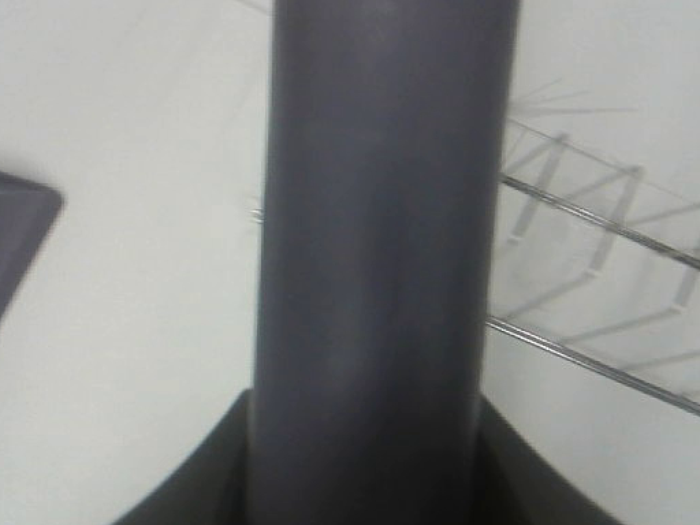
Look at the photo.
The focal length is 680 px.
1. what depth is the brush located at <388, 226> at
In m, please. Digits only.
0.086
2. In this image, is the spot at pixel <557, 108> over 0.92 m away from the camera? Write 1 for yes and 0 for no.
0
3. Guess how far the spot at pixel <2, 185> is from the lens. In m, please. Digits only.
0.362
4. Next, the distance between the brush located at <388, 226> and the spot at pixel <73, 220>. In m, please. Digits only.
0.318
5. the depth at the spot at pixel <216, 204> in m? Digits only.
0.379
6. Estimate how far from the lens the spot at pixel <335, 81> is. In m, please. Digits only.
0.087
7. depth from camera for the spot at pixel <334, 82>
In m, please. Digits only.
0.087
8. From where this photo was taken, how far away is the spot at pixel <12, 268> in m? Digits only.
0.356
